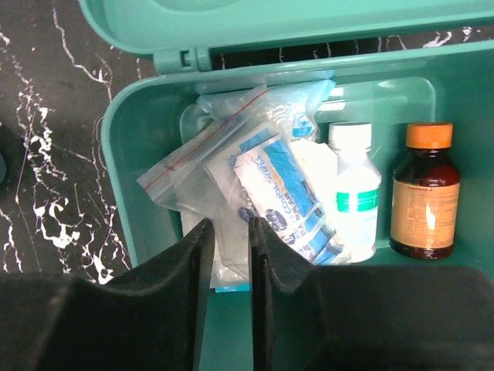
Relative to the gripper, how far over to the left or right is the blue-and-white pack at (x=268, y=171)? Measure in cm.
right: 1.9
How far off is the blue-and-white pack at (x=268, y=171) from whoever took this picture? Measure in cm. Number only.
16.0
